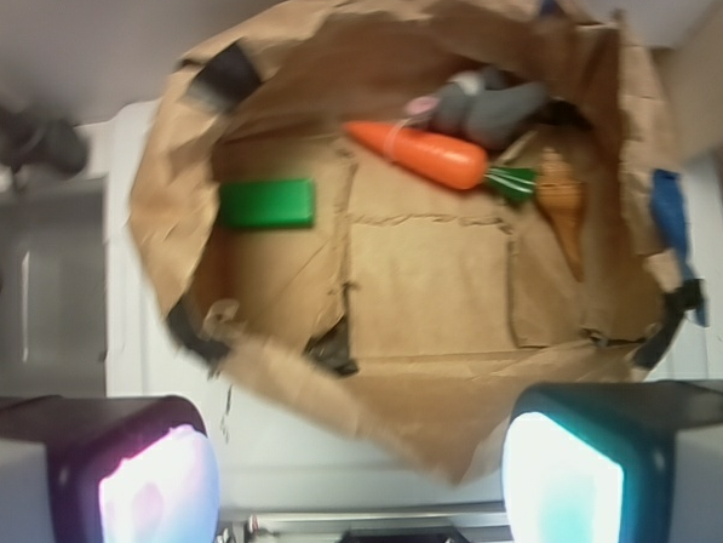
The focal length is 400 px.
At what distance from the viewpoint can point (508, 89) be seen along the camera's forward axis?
0.228 metres

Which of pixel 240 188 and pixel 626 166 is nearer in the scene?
pixel 626 166

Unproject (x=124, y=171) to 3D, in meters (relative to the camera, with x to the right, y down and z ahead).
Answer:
(-0.174, -0.074, 0.282)

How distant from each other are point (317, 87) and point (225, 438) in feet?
0.780

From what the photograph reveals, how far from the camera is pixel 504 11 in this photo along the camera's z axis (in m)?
0.183

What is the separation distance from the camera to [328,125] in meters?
0.275

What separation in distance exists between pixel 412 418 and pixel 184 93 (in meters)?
0.182

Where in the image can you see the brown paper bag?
[390, 410]

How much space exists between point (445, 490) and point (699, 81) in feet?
1.009

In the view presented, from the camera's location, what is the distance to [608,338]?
24.5cm

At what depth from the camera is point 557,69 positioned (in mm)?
206

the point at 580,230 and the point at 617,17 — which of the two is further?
the point at 580,230

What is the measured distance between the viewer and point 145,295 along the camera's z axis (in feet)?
0.880

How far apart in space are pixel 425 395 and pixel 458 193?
132mm

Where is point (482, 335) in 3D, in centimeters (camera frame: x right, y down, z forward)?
(7.7, 4.0, 25.4)

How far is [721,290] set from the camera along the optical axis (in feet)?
0.866

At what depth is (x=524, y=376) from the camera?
229 millimetres
